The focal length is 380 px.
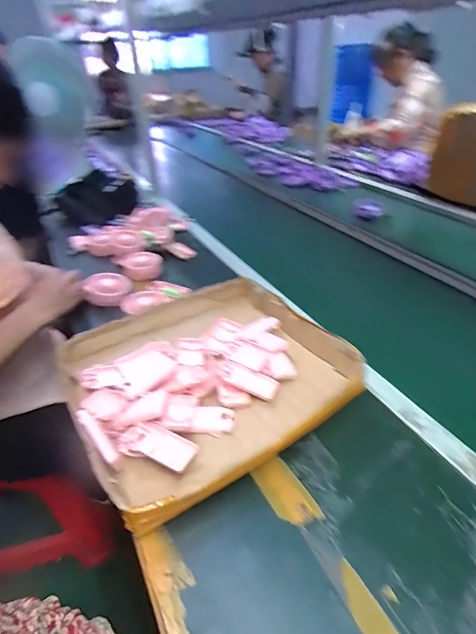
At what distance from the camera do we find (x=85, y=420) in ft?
1.666

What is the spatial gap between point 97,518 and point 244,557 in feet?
2.912

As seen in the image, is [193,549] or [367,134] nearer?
[193,549]

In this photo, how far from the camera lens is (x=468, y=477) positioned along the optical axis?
1.594 ft

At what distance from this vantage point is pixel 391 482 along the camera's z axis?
48.3 centimetres

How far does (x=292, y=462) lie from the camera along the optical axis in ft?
1.676

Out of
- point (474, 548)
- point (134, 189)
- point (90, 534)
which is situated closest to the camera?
point (474, 548)

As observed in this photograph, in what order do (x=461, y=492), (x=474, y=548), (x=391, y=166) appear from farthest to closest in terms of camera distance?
(x=391, y=166)
(x=461, y=492)
(x=474, y=548)

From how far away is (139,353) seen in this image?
67.4 centimetres

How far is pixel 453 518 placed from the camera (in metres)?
0.444

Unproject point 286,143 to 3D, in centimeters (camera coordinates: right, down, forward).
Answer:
(32.7, -116.6, 252.4)

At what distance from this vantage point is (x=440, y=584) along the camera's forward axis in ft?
1.281

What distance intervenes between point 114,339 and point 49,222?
3.140ft

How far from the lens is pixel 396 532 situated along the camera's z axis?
17.16 inches

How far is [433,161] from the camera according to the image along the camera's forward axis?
144.2 cm

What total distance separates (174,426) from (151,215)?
85.7 centimetres

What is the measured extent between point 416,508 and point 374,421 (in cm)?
12.2

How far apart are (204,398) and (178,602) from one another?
26.4cm

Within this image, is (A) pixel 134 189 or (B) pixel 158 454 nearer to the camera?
(B) pixel 158 454

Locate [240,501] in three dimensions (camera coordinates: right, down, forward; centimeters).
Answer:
(0.4, 22.9, 46.7)

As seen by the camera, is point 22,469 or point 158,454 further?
point 22,469

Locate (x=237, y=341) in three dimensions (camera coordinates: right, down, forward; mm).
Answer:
(-1, 45, 697)

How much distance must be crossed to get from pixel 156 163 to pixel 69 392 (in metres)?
1.321
